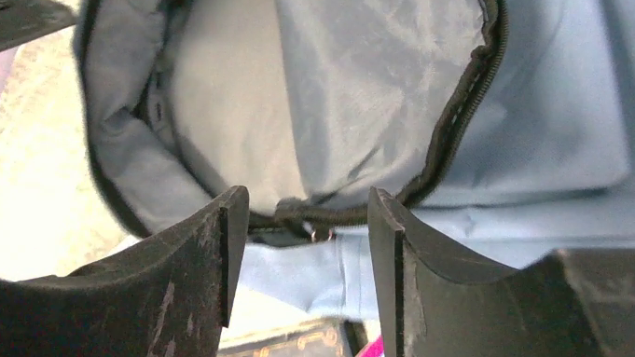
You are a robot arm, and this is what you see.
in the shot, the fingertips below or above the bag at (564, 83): Below.
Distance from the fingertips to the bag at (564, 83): 0.140 m.
